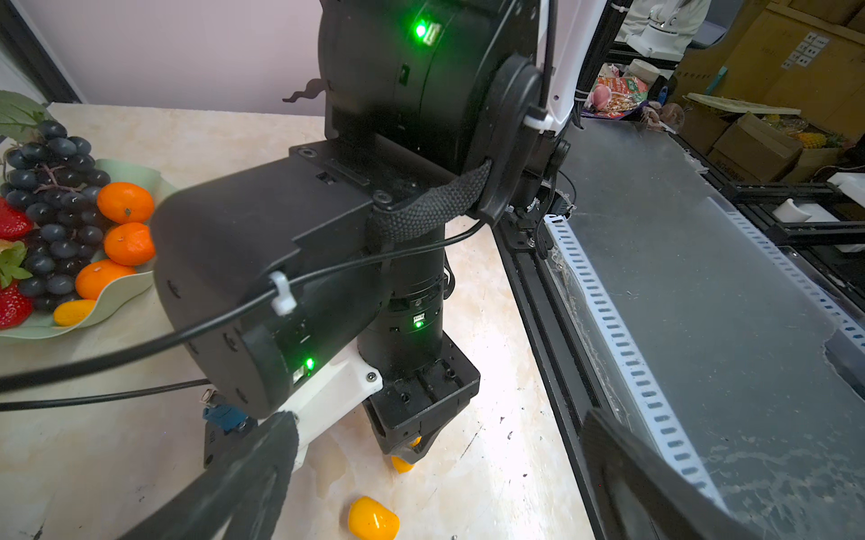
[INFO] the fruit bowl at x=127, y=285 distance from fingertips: 343 mm
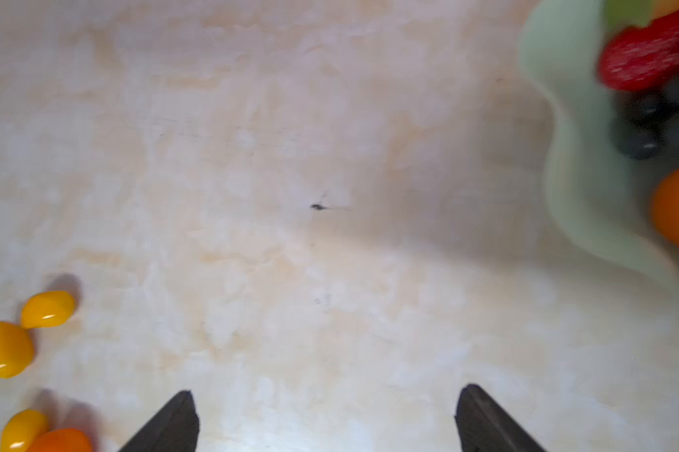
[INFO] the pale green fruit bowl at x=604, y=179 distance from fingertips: 197 mm
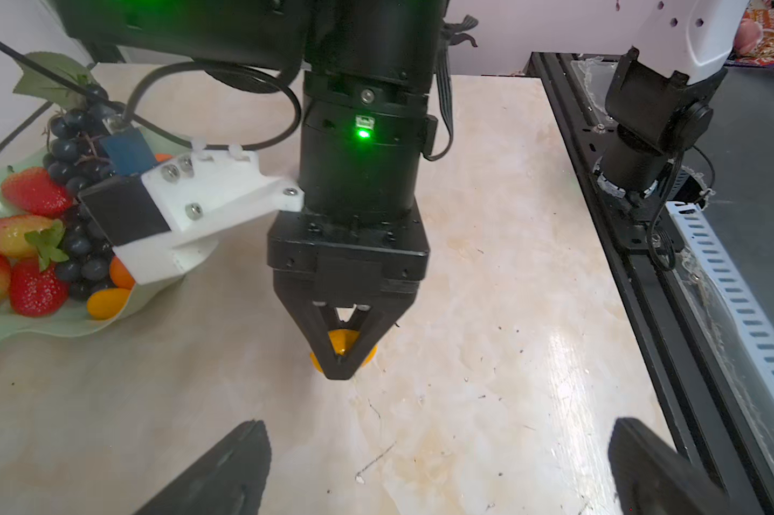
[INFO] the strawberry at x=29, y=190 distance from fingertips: 418 mm
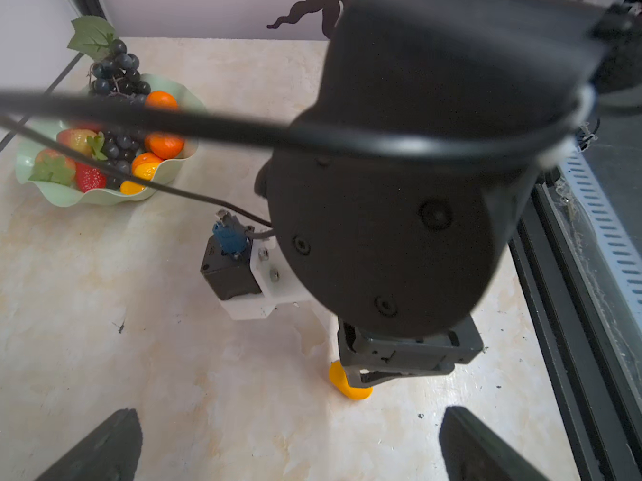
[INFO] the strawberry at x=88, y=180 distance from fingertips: 412 mm
